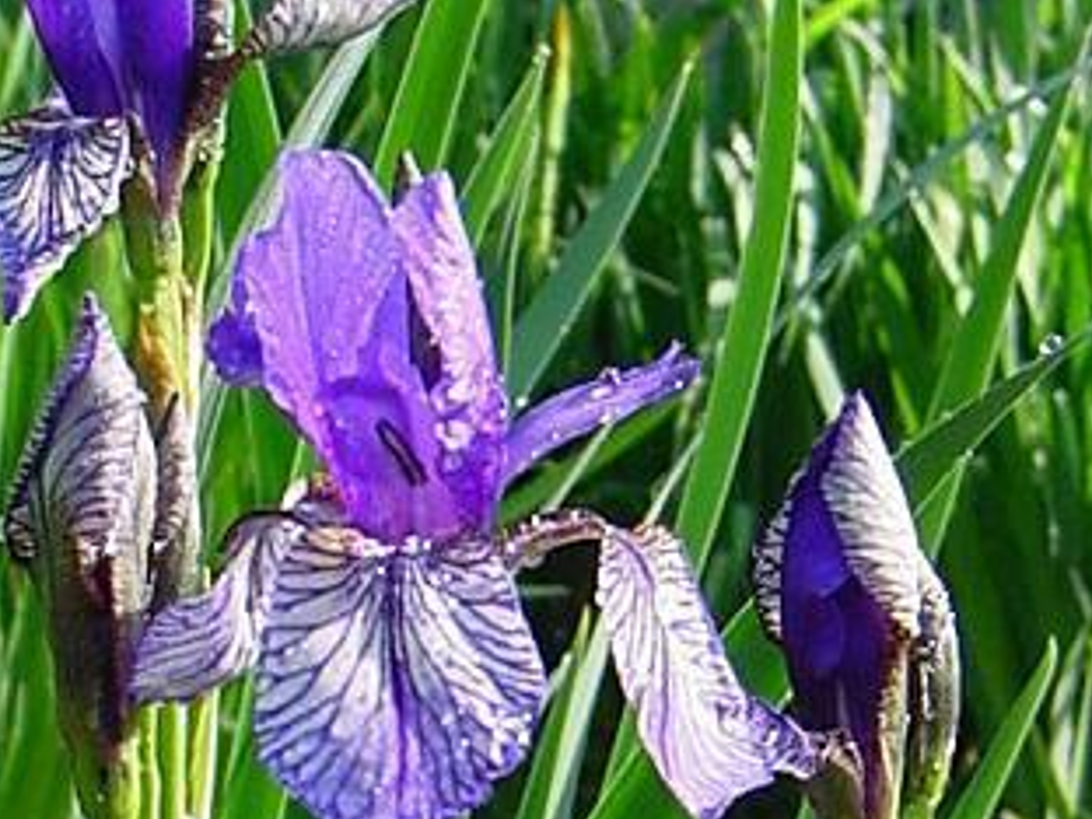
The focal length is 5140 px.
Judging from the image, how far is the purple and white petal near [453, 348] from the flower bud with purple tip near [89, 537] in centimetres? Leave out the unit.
5.9
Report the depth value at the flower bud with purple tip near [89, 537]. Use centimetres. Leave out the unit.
67.1
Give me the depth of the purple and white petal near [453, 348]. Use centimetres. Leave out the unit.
69.5
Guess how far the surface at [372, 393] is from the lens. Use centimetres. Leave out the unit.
69.9
